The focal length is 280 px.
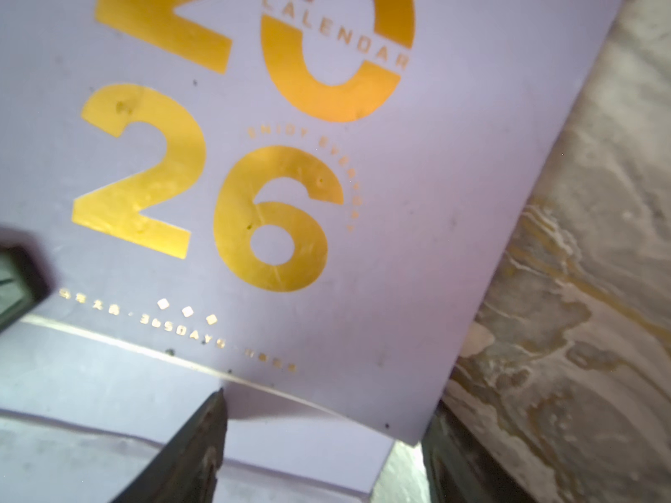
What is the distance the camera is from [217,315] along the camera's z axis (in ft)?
0.256

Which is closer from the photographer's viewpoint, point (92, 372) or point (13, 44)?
point (13, 44)

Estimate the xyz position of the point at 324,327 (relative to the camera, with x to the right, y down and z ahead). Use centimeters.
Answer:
(-0.3, 2.0, 8.3)

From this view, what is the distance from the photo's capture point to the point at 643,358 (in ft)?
0.243

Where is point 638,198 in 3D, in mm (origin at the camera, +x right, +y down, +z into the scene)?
(75, -12, 74)

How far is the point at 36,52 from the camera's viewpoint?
59mm

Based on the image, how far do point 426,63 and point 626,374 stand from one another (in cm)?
8.8

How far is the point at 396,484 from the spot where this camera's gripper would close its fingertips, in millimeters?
44

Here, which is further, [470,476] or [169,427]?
[169,427]

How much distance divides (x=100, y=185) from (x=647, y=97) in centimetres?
13.8

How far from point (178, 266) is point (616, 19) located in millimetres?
129

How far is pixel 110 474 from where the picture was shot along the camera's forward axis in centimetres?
9.6

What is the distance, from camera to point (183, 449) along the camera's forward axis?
7.0 centimetres

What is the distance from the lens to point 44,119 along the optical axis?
62 mm

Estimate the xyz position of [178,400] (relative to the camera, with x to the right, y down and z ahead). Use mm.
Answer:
(-52, 45, 90)

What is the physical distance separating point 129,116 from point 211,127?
20 mm

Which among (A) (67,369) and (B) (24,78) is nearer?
(B) (24,78)

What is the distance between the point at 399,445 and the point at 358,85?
4.47 inches

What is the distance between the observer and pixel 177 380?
0.088 metres

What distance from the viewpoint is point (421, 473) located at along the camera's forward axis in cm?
10.3

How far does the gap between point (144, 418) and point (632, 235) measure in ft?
0.488

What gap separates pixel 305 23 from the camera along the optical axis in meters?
0.066

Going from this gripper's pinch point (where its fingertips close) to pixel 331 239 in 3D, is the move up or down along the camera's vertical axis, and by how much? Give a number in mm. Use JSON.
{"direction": "up", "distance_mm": 52}

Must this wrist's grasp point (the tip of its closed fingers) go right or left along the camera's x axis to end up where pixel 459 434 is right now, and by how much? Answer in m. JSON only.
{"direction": "right", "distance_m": 0.038}

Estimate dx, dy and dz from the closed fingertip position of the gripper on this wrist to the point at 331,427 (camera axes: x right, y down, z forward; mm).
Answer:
(4, 9, 6)
